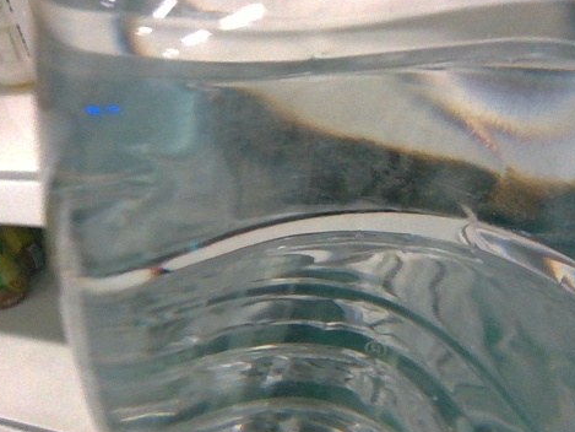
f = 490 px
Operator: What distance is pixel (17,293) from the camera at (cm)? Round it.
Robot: The camera is 66 centimetres from pixel (17,293).
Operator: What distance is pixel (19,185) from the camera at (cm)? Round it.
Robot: The camera is 29 centimetres from pixel (19,185).
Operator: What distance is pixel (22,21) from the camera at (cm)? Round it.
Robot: The camera is 43 centimetres from pixel (22,21).
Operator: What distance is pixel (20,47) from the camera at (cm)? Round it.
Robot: The camera is 45 centimetres from pixel (20,47).
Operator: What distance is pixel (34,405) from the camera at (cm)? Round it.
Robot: The camera is 51 centimetres from pixel (34,405).
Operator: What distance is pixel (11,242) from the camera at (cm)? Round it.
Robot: The camera is 67 centimetres from pixel (11,242).
